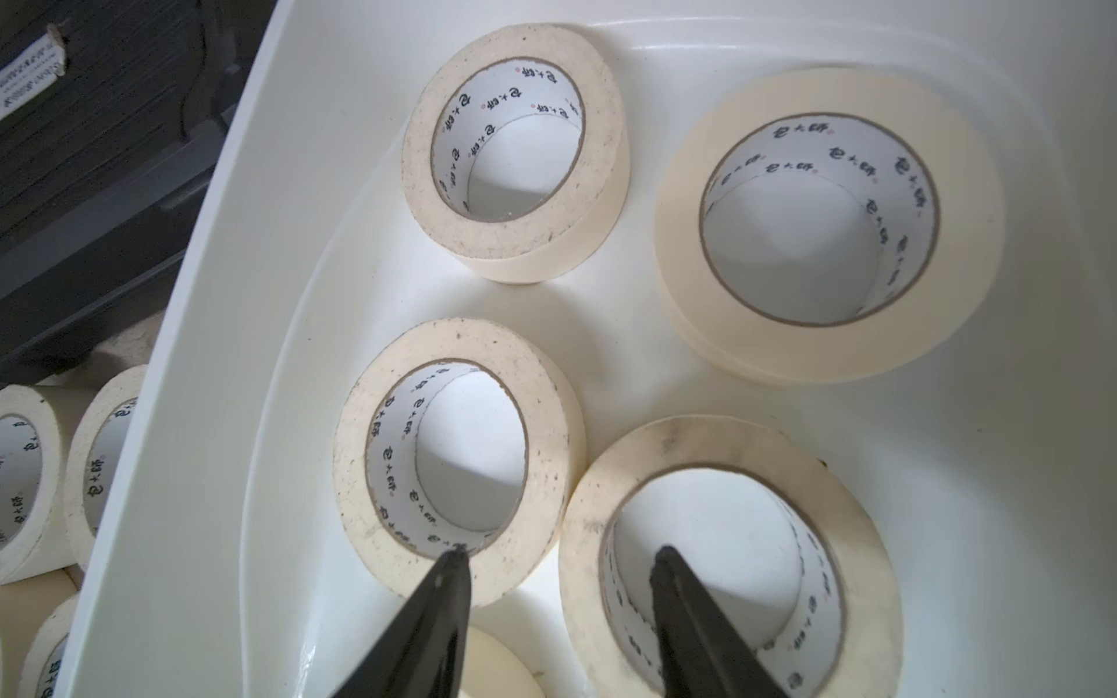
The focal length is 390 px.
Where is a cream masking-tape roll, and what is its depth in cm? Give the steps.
Location: (533, 71)
Edge pixels: (402, 153), (628, 153)
Size in the image = 628 - 402 = 226 px
Actual size ≈ 11.5 cm
Depth = focal length * actual size / size in the image = 390 * 11.5 / 226 = 19.8 cm
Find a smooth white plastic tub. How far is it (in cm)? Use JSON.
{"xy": [234, 599], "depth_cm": 18.8}
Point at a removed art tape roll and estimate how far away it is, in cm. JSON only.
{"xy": [401, 534], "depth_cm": 17.7}
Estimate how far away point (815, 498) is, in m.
0.136
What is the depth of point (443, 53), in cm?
21.4
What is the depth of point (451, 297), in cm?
22.5
